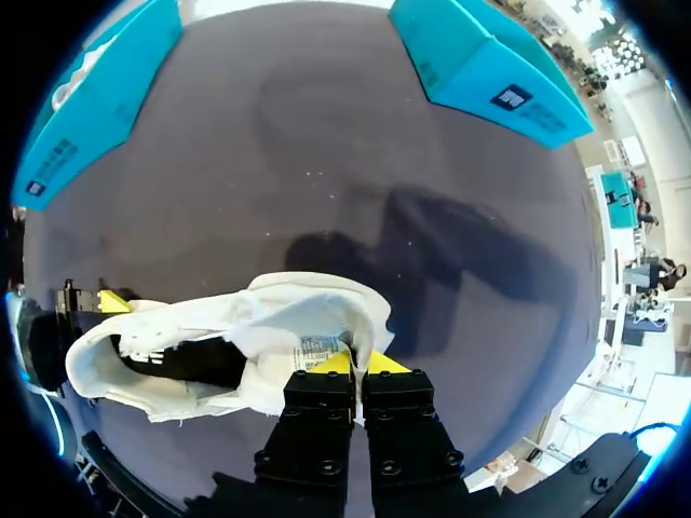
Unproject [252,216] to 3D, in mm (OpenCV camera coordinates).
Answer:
(-99, -45, 188)

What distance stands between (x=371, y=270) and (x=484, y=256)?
0.487 ft

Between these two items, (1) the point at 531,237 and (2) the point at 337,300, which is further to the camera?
(1) the point at 531,237

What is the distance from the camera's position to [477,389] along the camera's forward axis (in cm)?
25.0

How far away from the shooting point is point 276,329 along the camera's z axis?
132 mm

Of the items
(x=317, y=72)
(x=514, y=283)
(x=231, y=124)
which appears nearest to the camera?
(x=231, y=124)

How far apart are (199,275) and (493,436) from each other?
0.50m

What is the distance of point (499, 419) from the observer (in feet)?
0.88

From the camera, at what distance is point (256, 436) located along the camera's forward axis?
178 millimetres

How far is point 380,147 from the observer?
0.22 metres

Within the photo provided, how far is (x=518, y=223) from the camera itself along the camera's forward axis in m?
0.28

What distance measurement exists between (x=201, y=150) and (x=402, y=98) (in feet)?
0.81

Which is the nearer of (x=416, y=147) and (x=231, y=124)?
(x=231, y=124)

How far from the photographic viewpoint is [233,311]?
128 mm

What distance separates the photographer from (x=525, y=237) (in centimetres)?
27.9

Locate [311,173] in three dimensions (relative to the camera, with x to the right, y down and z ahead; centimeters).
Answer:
(-4.7, -8.9, 20.2)

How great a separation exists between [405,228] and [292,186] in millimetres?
119

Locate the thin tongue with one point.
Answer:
(312, 346)
